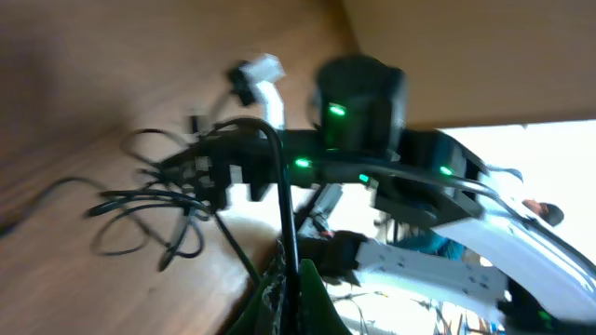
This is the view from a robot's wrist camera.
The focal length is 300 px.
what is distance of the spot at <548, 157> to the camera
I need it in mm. 2539 millimetres
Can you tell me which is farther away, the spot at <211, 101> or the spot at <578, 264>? the spot at <211, 101>
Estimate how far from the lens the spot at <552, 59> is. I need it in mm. 640 millimetres
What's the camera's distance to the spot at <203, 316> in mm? 458 millimetres
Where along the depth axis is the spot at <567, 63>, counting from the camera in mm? 632 millimetres
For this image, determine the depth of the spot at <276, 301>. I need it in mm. 66 millimetres
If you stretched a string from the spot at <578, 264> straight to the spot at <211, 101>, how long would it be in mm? 490 millimetres
